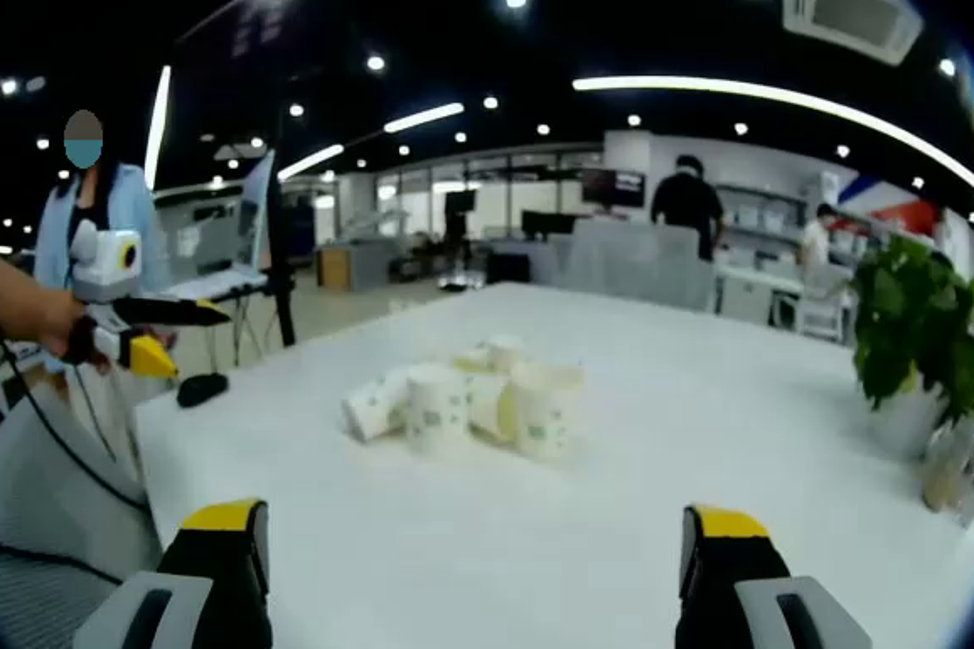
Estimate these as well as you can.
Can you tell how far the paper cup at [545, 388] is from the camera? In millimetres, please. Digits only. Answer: 317
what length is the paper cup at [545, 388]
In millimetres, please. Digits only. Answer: 93
